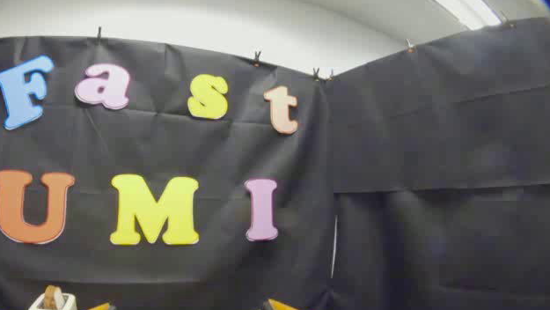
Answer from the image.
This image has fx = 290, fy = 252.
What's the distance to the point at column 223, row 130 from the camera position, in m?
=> It's about 1.240 m away.
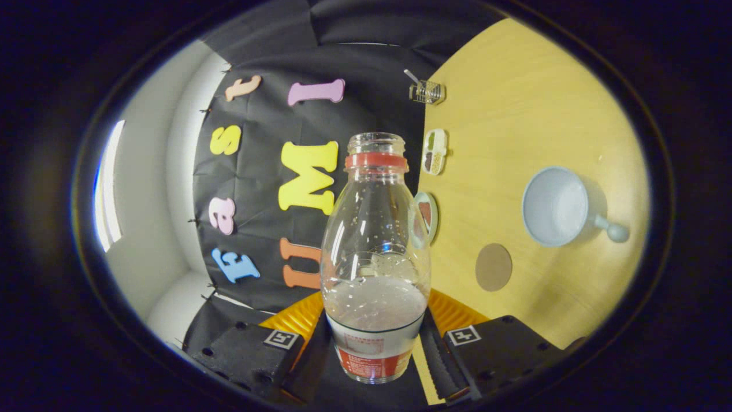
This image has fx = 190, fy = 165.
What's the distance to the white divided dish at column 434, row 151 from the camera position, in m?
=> It's about 0.525 m away.
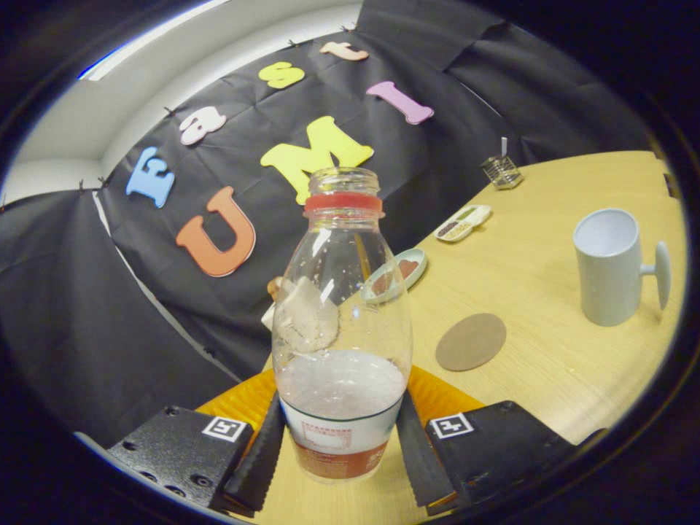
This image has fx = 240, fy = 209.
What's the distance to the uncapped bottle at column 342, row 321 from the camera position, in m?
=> It's about 0.081 m away.
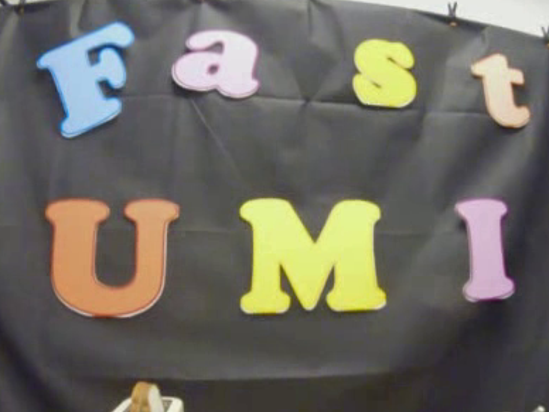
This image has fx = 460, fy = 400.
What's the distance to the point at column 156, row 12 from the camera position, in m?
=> It's about 1.206 m away.
